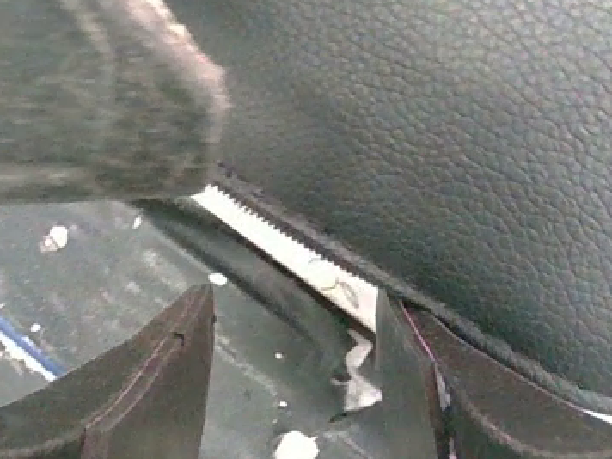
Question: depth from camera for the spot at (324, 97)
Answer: 12.4cm

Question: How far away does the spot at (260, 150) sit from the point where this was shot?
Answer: 13.2cm

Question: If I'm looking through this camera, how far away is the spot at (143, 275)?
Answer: 18.7cm

